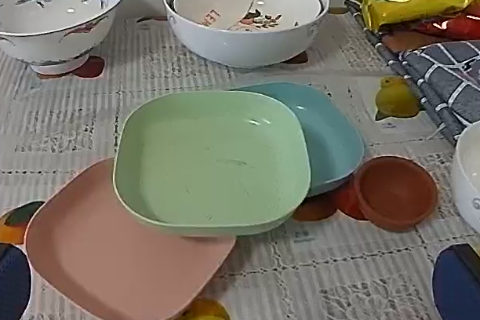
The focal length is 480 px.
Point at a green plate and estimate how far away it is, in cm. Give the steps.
Position in the image: (203, 165)
Edge pixels: (114, 163), (309, 163)
Size in the image = 309 - 114 = 195 px
Physical size ≈ 14.6 cm
Distance from the camera = focal length * physical size / size in the image = 480 * 14.6 / 195 = 35.9 cm
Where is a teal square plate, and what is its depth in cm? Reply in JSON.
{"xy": [334, 143], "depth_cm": 44.9}
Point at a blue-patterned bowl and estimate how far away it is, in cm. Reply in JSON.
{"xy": [51, 16], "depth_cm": 59.8}
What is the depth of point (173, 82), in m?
0.536
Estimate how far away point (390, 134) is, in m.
0.472
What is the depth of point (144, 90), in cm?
52.2
